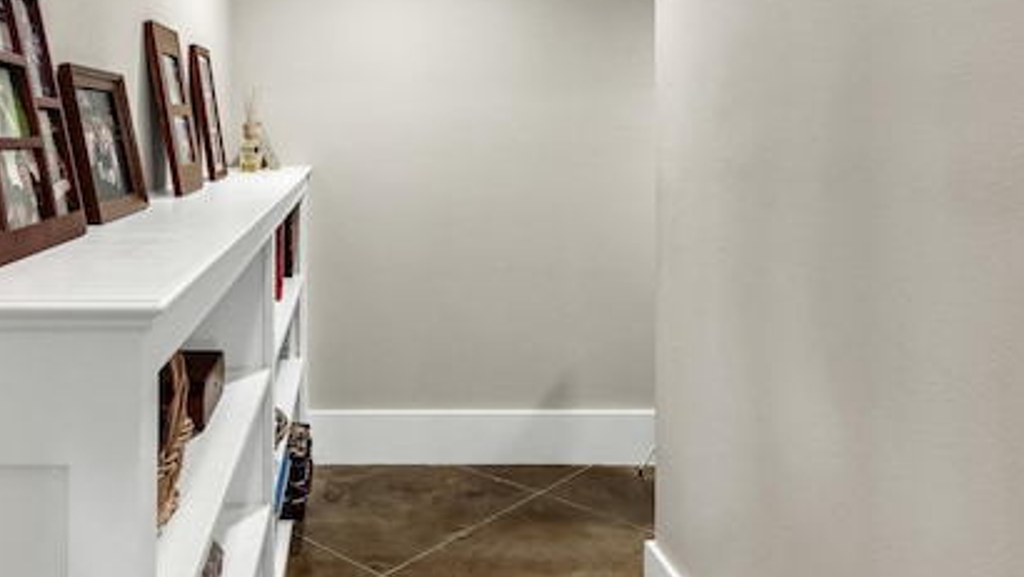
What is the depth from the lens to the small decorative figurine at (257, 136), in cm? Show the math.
Opposite edges: (251, 86), (275, 169)
Physical size parallel to the image plane ≈ 32.6 cm
Size in the image = √((275 - 251)² + (169 - 86)²) = 86 px
Focal length ≈ 860 px
Depth = focal length · physical size / size in the image = 860 · 32.6 / 86 = 326.0 cm
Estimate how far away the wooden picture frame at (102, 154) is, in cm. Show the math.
Opposite edges: (83, 65), (117, 219)
Physical size parallel to the image plane ≈ 27.6 cm
Size in the image = √((117 - 83)² + (219 - 65)²) = 158 px
Depth = focal length · physical size / size in the image = 860 · 27.6 / 158 = 150.2 cm
